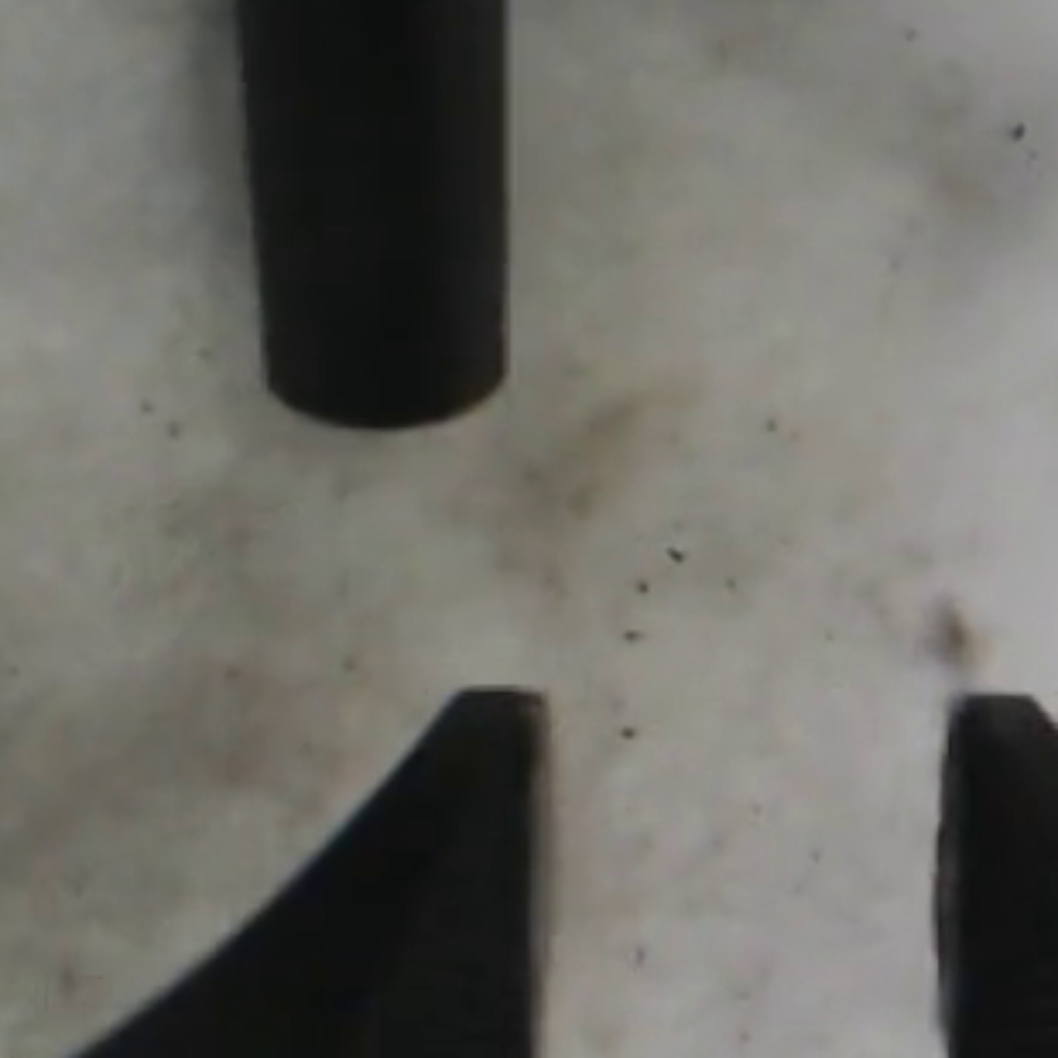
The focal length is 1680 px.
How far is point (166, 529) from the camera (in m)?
0.133
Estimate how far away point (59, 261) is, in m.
0.120
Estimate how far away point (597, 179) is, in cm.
13.9
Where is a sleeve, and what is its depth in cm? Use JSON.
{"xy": [364, 155], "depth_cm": 11.1}
